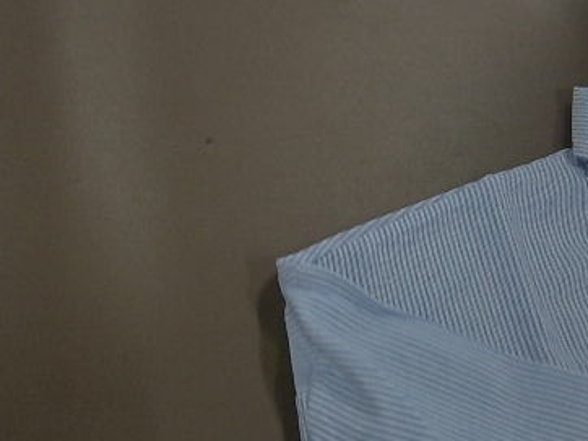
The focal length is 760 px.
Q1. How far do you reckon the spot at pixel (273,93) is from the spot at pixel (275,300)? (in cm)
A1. about 10.6 centimetres

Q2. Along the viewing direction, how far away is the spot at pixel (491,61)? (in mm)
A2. about 388 millimetres

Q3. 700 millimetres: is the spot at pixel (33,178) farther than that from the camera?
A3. nope

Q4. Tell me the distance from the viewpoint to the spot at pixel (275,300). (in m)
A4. about 0.309 metres

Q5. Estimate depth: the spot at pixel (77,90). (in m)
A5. about 0.345 metres

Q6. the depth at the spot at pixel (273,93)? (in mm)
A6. about 359 millimetres

